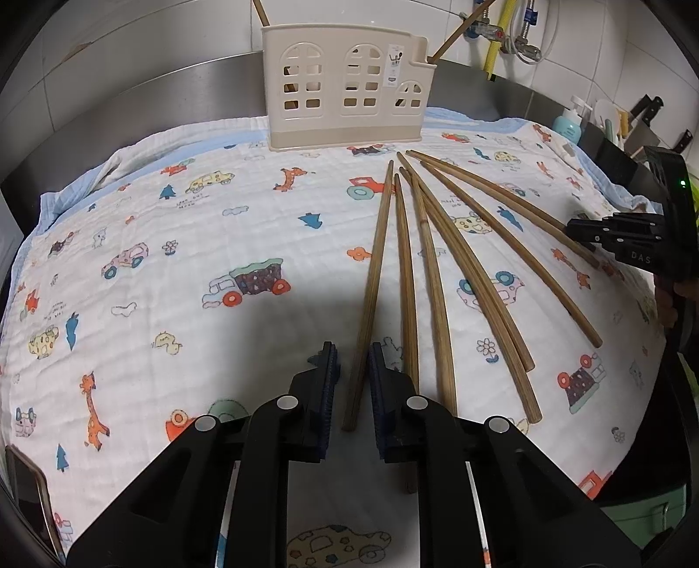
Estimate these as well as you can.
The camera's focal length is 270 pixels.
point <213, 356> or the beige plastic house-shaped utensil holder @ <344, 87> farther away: The beige plastic house-shaped utensil holder @ <344, 87>.
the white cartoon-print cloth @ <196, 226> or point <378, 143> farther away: Point <378, 143>.
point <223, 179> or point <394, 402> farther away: Point <223, 179>.
